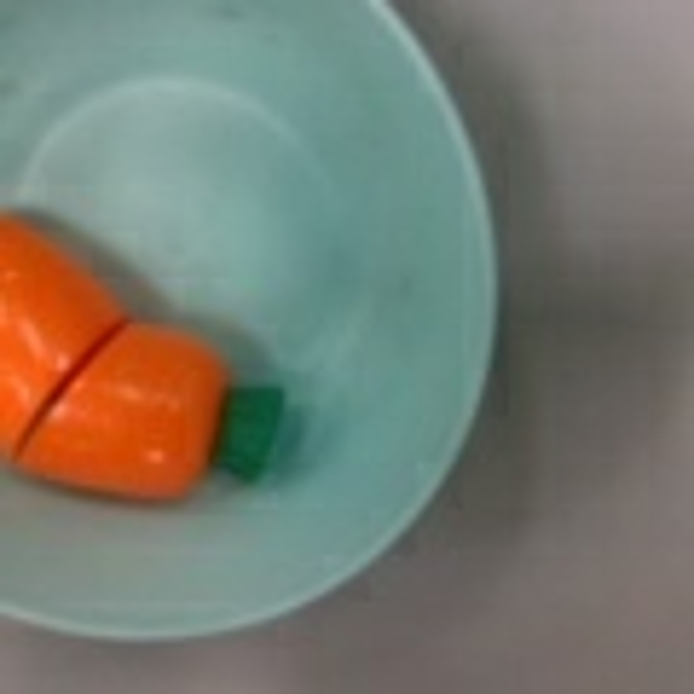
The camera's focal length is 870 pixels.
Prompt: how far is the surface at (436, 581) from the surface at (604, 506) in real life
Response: 4.3 cm

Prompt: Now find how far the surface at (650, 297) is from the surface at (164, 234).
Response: Somewhere around 10.4 cm.

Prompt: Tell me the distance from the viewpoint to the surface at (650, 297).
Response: It's about 18.5 cm away.

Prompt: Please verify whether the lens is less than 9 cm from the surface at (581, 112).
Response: No.

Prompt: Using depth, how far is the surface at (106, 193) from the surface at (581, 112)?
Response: Straight line: 10.0 cm.

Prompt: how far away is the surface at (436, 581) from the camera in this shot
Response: I'd estimate 20.8 cm.

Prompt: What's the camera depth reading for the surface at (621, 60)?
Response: Its depth is about 17.3 cm.

